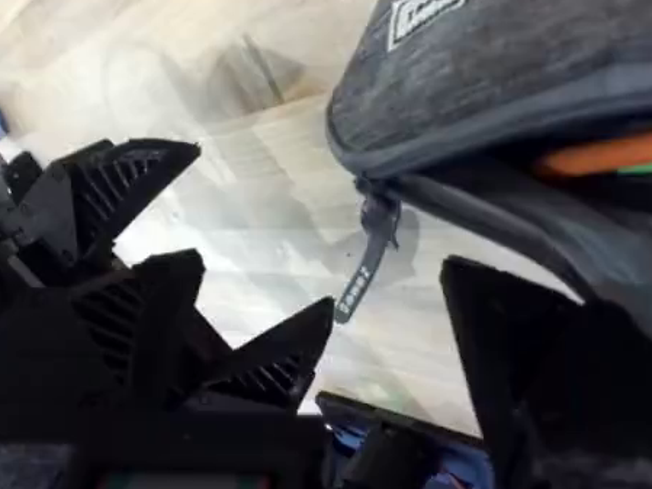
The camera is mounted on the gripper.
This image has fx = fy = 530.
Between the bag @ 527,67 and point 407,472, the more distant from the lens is point 407,472.
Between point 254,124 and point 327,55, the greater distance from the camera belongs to point 254,124.
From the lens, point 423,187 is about 6.7 in away.
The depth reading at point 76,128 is 19.9 in.
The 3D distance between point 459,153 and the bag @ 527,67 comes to 1.1 in.
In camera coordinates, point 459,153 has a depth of 5.7 in.
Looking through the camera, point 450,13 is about 6.4 in away.
